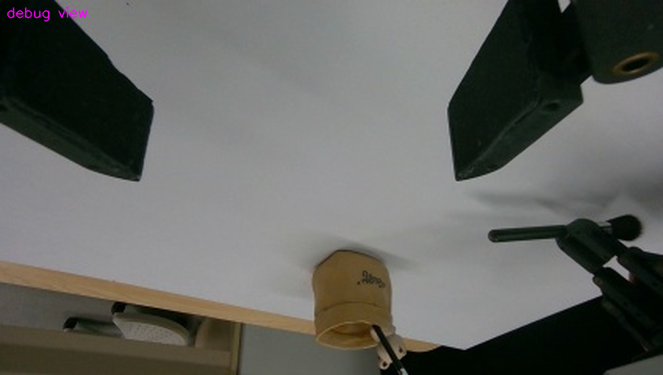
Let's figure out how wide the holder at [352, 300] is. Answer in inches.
3.1 inches
